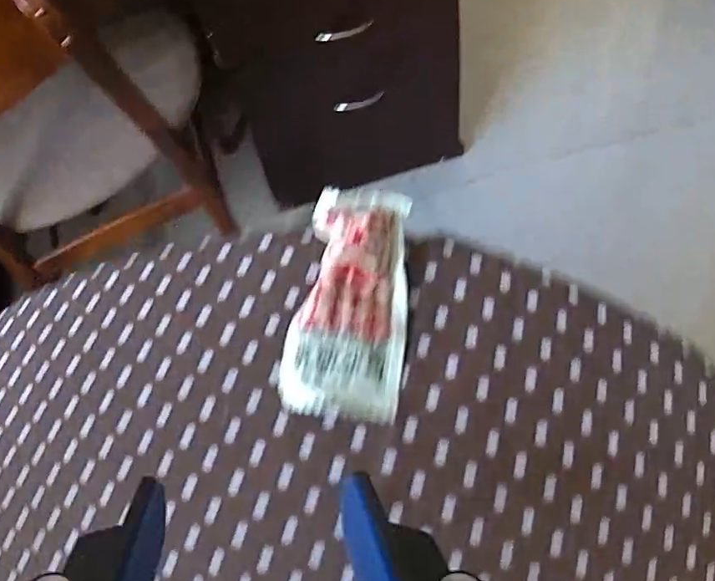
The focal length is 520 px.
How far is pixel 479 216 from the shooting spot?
102.6 centimetres

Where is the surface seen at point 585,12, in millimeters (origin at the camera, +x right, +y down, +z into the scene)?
(740, -858, 1313)

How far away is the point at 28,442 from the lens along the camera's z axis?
0.526ft

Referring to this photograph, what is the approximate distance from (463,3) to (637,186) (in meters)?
0.751

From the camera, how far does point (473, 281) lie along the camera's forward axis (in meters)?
0.169

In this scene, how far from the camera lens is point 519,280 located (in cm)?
16.7

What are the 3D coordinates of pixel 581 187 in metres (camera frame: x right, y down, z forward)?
(0.492, -0.231, 1.034)

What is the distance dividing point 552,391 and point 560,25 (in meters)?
1.501

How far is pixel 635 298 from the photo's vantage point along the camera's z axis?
919 millimetres

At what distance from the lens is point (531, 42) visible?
4.112ft

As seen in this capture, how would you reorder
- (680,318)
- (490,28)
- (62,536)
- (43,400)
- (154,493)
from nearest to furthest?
(154,493), (62,536), (43,400), (680,318), (490,28)

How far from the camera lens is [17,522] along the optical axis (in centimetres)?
14.6

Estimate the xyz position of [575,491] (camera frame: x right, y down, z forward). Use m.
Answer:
(0.068, 0.056, 0.136)

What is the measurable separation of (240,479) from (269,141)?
0.800 metres

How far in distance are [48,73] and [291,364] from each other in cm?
47.0

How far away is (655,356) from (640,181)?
1.070 meters

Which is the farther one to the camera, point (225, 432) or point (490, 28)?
point (490, 28)

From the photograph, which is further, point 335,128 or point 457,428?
point 335,128

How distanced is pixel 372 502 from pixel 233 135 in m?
1.101

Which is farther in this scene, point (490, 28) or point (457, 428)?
point (490, 28)

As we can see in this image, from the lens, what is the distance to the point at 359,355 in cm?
15.3

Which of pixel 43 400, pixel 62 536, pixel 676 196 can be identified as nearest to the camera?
pixel 62 536

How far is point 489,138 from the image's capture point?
1.109 metres
